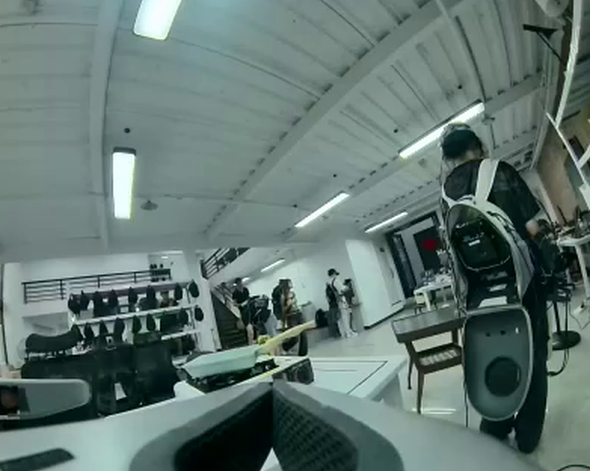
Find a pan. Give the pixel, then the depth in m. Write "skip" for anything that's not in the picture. (236, 363), 0.5 metres
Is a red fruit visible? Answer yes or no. No.
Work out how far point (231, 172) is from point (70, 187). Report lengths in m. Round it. 2.0 metres.
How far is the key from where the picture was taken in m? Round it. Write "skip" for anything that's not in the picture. skip
